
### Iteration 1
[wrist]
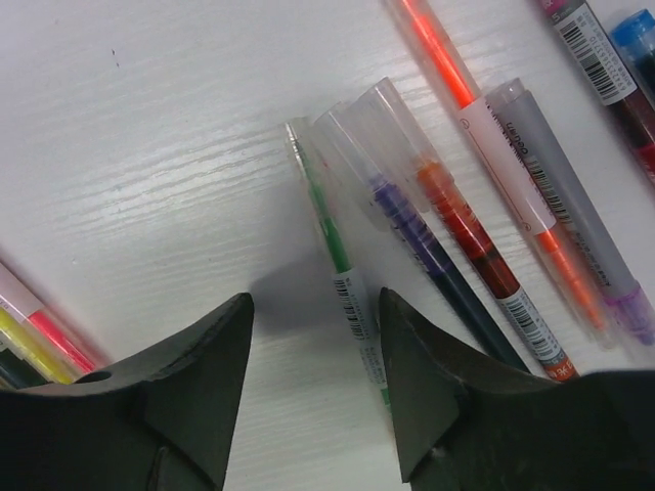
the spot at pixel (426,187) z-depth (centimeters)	13.2
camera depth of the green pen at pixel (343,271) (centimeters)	14.2

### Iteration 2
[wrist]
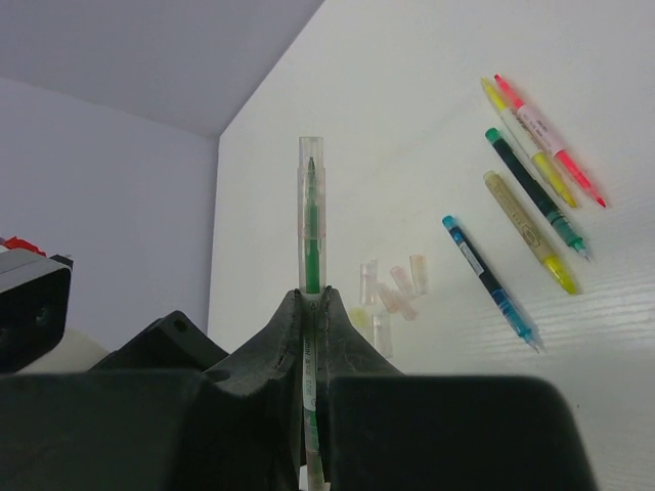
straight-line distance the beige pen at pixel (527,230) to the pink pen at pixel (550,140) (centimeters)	6.0
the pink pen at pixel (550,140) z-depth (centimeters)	25.9
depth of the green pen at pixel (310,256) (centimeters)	13.8
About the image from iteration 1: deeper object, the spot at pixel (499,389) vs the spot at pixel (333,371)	spot at pixel (333,371)
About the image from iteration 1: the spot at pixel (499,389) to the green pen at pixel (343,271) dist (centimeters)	10.4
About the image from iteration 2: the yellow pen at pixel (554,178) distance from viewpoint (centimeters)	25.4
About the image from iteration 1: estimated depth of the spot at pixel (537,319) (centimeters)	14.0
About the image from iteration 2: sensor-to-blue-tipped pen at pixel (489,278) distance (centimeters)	28.0
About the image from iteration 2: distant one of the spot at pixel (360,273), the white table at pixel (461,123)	spot at pixel (360,273)
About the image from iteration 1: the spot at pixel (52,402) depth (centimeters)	4.4
